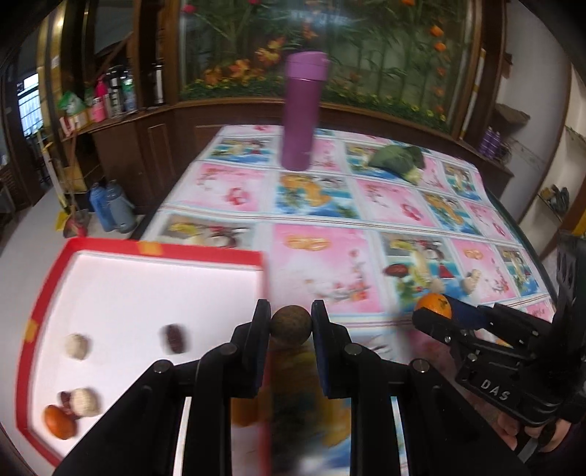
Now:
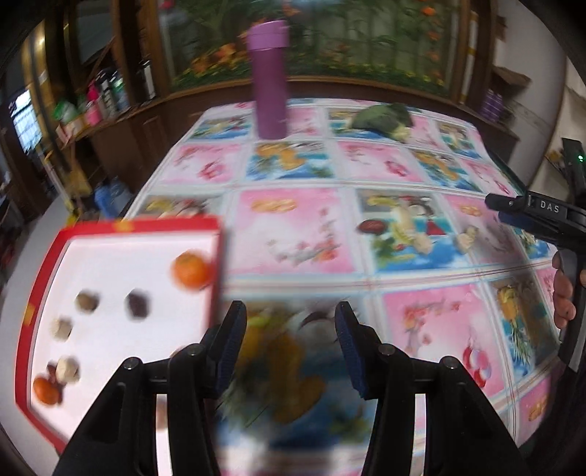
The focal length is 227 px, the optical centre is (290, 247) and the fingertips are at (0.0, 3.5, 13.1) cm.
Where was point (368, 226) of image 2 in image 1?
[394, 270]
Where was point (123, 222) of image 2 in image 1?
[149, 243]
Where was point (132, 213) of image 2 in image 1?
[154, 231]
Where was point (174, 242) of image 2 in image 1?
[211, 273]
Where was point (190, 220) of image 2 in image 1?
[230, 253]
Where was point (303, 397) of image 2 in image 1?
[346, 423]
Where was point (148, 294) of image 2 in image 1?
[187, 328]
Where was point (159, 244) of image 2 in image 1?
[192, 273]
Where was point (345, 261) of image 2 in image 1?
[375, 302]
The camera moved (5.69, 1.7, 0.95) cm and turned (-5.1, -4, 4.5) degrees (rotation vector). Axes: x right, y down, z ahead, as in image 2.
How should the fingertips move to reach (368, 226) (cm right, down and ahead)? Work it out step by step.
Same point in image 1: (394, 270)
Lens distortion: too large to triangulate
Depth by eye ≈ 23.8 cm
Right of the camera ≈ 8.5 cm
Down from the camera ≈ -2.3 cm
From the fingertips = (right, down, depth) − fingertips = (8.5, -2.3, 23.8) − (0.0, 3.5, 13.1) = (8.5, -5.8, 10.7) cm
Between the fingers? no
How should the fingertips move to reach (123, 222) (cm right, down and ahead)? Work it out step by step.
Same point in image 1: (149, 243)
Lens distortion: too large to triangulate
Depth by eye ≈ 20.3 cm
Right of the camera ≈ -18.9 cm
Down from the camera ≈ -2.8 cm
From the fingertips = (right, down, depth) − fingertips = (-18.9, -2.8, 20.3) − (0.0, 3.5, 13.1) = (-18.9, -6.3, 7.2) cm
Between the fingers? no
